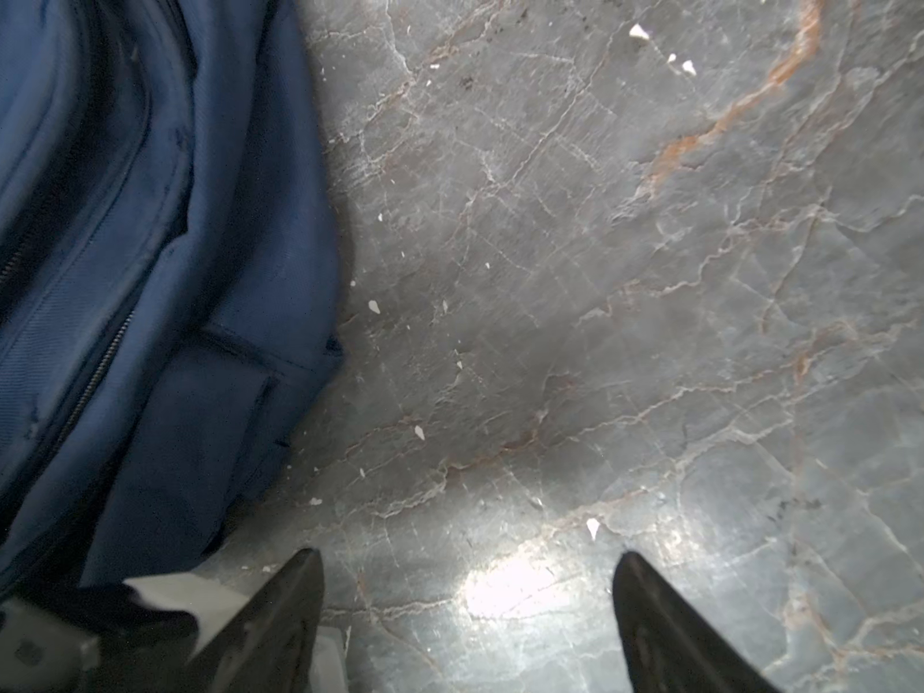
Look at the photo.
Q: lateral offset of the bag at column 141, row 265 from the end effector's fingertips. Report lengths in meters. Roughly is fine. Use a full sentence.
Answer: Laterally, the bag at column 141, row 265 lies away from the gripper tips by 0.10 meters to the left.
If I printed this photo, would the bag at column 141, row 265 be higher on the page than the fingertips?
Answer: Yes.
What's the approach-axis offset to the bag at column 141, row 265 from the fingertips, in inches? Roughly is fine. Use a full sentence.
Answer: For the fingertips to be even with the bag at column 141, row 265, the arm must advance 2 inches.
